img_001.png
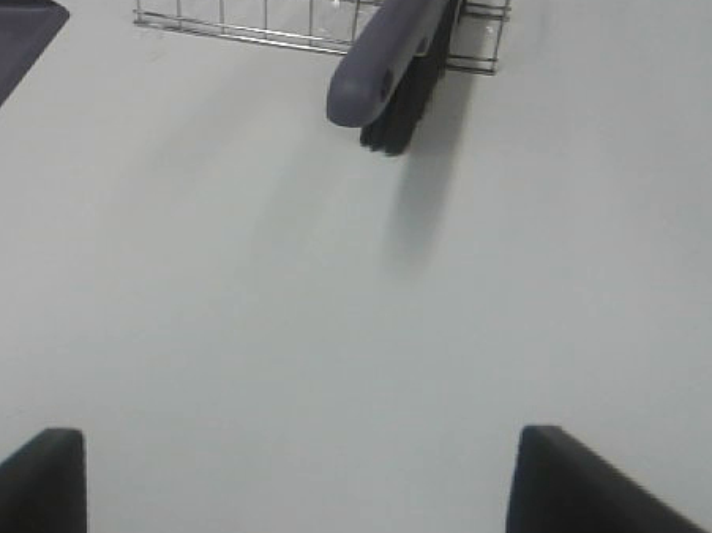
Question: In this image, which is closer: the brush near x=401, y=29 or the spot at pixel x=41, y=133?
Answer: The brush near x=401, y=29

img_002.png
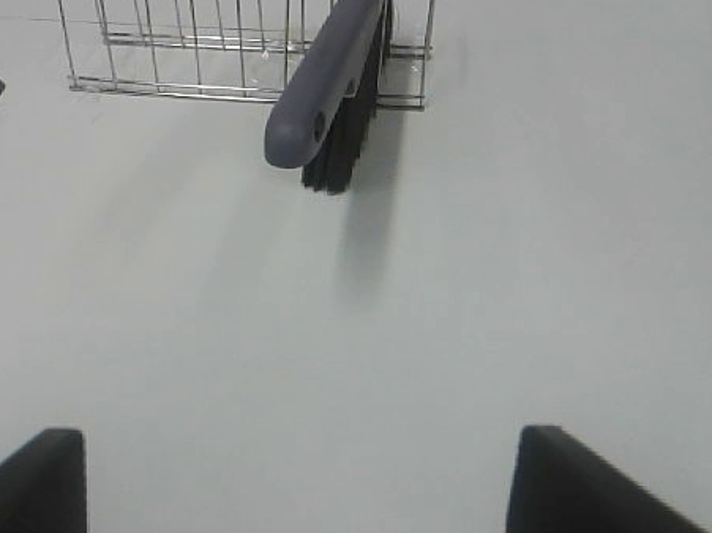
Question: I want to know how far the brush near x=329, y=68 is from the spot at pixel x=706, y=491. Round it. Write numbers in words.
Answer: Twelve inches

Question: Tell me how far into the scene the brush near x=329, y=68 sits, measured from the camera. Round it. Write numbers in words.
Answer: Eighteen inches

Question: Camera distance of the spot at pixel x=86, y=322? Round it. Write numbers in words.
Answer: Nineteen inches

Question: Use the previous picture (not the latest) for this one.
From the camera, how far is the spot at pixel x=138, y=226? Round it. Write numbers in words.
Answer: Twenty inches

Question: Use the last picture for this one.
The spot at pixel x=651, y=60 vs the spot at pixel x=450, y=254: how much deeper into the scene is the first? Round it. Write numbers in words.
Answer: Seven inches

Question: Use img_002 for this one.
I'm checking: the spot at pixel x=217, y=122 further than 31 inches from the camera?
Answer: No

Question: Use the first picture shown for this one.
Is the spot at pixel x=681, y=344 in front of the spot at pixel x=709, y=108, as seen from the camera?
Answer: Yes

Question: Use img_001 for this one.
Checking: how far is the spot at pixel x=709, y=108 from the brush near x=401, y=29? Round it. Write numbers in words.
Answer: Twelve inches

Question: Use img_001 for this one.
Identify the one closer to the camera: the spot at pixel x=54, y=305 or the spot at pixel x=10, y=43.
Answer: The spot at pixel x=54, y=305

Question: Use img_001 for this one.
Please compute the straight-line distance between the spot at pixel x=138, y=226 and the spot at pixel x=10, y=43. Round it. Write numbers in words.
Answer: Nine inches

